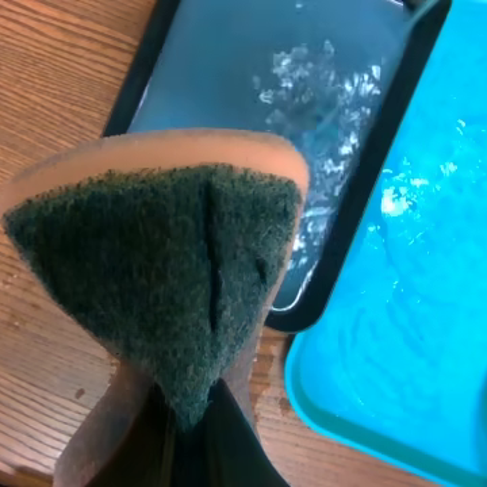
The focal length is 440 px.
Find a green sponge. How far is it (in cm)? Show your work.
Location: (152, 248)
Edge pixels: (88, 331), (247, 171)
Size in pixels = √((247 − 88)² + (331 − 171)²) = 226 px
Actual size ≈ 4.2 cm
Depth = focal length × actual size ÷ size in pixels = 440 × 4.2 ÷ 226 = 8.2 cm
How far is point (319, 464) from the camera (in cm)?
34.1
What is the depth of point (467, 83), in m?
0.330
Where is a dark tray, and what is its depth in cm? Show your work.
Location: (211, 41)
Edge pixels: (130, 68), (379, 171)
Size in pixels = √((379 − 130)² + (171 − 68)²) = 269 px
Actual size ≈ 19.5 cm
Depth = focal length × actual size ÷ size in pixels = 440 × 19.5 ÷ 269 = 31.9 cm
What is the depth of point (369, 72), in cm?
32.8
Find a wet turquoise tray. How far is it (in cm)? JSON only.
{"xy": [482, 259], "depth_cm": 33.1}
